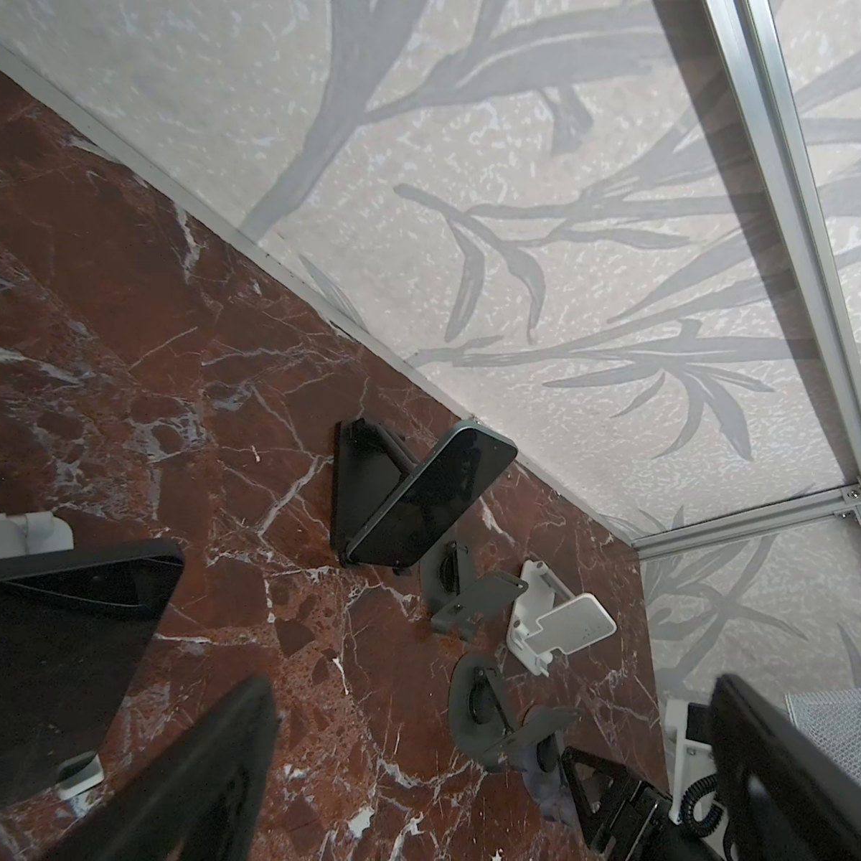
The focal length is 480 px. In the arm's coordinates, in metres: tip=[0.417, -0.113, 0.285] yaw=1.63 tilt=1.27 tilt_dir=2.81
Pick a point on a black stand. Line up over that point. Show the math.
Black stand: pixel (463, 599)
Going straight down, the gripper lands at: (71, 761)
Offset right in the picture ≈ 0.246 m
Offset up in the picture ≈ 0.123 m
Picture right, in the arm's axes = (cos(yaw), sin(yaw)) = (cos(1.63), sin(1.63)) = (-0.059, 0.998)
Picture up, in the arm's axes = (-sin(yaw), cos(yaw)) = (-0.998, -0.059)
Move = offset right × picture right + offset up × picture up = 0.246 × (-0.059, 0.998) + 0.123 × (-0.998, -0.059) = (-0.137, 0.238) m
New position = tip + move = (0.417, -0.113) + (-0.137, 0.238) = (0.280, 0.125) m
Distance to move = √((-0.137)² + 0.238²) = 0.275 m
Lined up already (within 0.02 m)? 0.275 ≥ 0.02, so no
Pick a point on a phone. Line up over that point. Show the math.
Phone: pixel (468, 458)
Going straight down, the gripper lands at: (71, 761)
Offset right in the picture ≈ 0.145 m
Offset up in the picture ≈ 0.178 m
Picture right, in the arm's axes = (cos(yaw), sin(yaw)) = (cos(1.63), sin(1.63)) = (-0.059, 0.998)
Picture up, in the arm's axes = (-sin(yaw), cos(yaw)) = (-0.998, -0.059)
Move = offset right × picture right + offset up × picture up = 0.145 × (-0.059, 0.998) + 0.178 × (-0.998, -0.059) = (-0.186, 0.134) m
New position = tip + move = (0.417, -0.113) + (-0.186, 0.134) = (0.231, 0.021) m
Distance to move = √((-0.186)² + 0.134²) = 0.229 m
Lined up already (within 0.02 m)? 0.229 ≥ 0.02, so no
